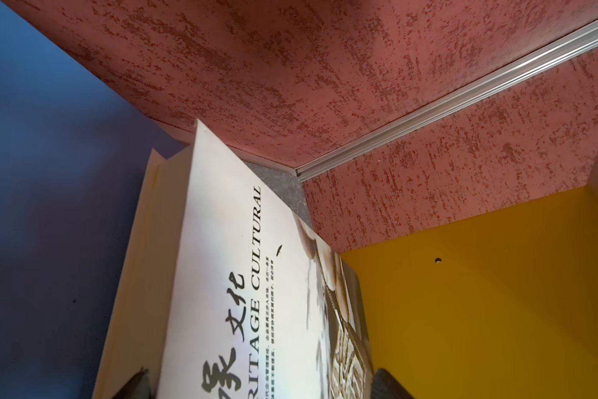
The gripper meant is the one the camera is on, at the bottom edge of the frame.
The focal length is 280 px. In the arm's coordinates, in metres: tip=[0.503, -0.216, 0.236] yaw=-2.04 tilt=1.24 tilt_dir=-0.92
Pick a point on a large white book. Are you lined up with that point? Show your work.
Large white book: at (237, 317)
Going straight down, the gripper lands at: (190, 393)
Gap right in the image ≈ 0.027 m
Gap up in the image ≈ 0.034 m
Image right, in the arm's axes = (cos(yaw), sin(yaw)) = (cos(-2.04), sin(-2.04)) = (-0.452, -0.892)
Image up, in the arm's axes = (-sin(yaw), cos(yaw)) = (0.892, -0.452)
Move = gap right · image right + gap up · image up = 0.027 · (-0.452, -0.892) + 0.034 · (0.892, -0.452) = (0.018, -0.039) m
Goal = tip + move = (0.503, -0.216) + (0.018, -0.039) = (0.521, -0.255) m
Length of the move = √(0.018² + (-0.039)²) = 0.043 m
Lined up (within 0.02 m)? 0.043 ≥ 0.02, so no
